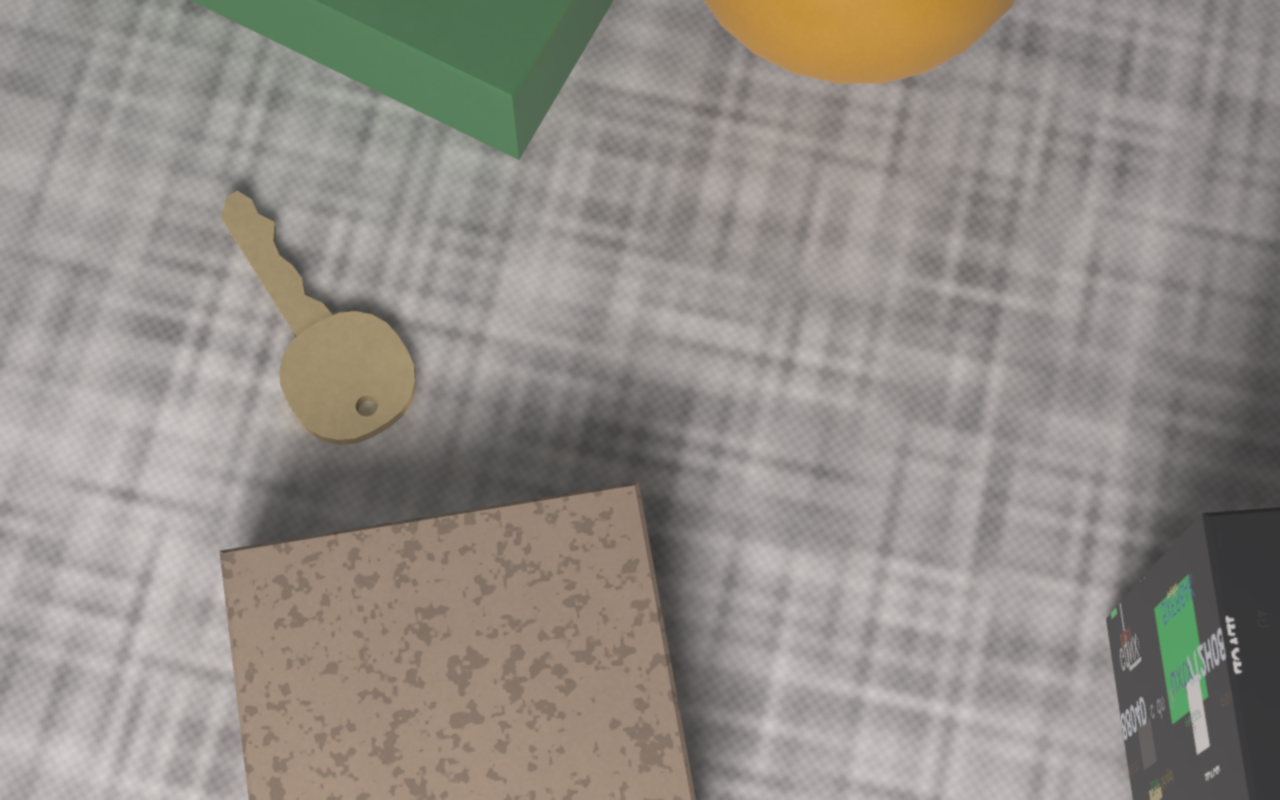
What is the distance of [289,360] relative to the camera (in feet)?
1.34

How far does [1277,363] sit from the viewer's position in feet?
1.35

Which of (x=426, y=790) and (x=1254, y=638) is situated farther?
(x=426, y=790)

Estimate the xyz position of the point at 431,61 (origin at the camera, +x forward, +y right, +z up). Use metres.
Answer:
(0.401, -0.037, 0.060)

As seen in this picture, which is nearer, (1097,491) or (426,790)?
(426,790)

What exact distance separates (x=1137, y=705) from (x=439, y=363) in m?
0.14

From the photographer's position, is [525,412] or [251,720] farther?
[525,412]

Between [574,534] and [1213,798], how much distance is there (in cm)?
11.2

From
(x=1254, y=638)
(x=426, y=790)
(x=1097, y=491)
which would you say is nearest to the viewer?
(x=1254, y=638)

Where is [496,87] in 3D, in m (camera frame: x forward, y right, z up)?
(0.399, -0.025, 0.055)

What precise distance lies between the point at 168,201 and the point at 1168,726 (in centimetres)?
20.3

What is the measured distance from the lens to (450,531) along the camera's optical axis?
0.38 m

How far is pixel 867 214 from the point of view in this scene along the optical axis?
421 millimetres

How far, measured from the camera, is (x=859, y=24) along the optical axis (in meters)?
0.39

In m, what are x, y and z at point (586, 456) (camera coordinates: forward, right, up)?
(0.405, -0.010, -0.010)

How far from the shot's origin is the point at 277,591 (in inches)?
14.76

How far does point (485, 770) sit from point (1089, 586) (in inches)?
4.44

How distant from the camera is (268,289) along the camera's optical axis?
1.352 feet

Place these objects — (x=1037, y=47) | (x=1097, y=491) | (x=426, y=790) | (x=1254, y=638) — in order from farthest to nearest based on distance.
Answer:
(x=1037, y=47), (x=1097, y=491), (x=426, y=790), (x=1254, y=638)

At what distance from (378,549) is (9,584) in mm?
71

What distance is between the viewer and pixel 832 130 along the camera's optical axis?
16.77 inches

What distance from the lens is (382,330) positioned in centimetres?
40.9

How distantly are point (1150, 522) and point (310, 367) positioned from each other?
153mm
